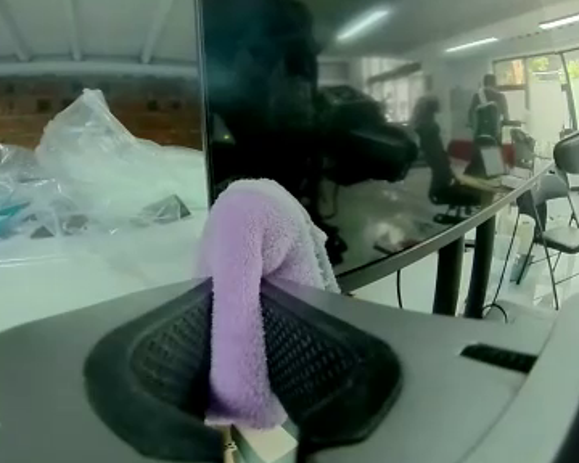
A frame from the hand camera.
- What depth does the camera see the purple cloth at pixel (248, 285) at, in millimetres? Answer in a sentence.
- The depth of the purple cloth at pixel (248, 285) is 100 millimetres.
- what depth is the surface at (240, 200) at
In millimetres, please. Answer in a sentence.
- The surface at (240, 200) has a depth from the camera of 102 millimetres.
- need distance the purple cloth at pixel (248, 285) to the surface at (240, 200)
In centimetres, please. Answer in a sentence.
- The vector from the purple cloth at pixel (248, 285) to the surface at (240, 200) has a length of 3.5 centimetres.
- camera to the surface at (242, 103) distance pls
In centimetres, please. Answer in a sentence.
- The surface at (242, 103) has a depth from the camera of 10.0 centimetres.
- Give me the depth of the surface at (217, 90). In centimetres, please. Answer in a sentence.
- The distance from the camera to the surface at (217, 90) is 9.2 centimetres.
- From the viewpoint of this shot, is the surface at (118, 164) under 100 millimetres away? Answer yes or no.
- no
